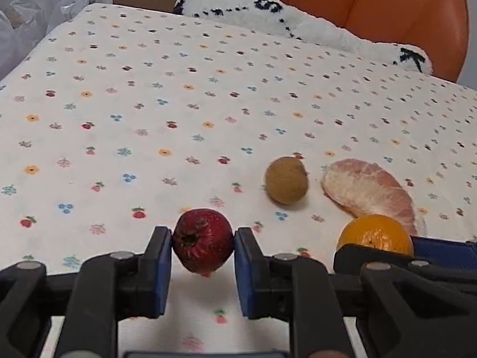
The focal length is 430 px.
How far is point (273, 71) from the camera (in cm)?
39.0
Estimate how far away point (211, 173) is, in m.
0.254
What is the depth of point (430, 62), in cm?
67.1
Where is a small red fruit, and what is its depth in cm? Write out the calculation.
Location: (204, 240)
Edge pixels: (202, 208), (202, 276)
Apparent span = 276 - 208 = 68 px
Real span ≈ 2.6 cm
Depth = focal length * real span / apparent span = 430 * 2.6 / 68 = 16.4 cm
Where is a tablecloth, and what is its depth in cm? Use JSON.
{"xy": [153, 120], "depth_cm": 28.6}
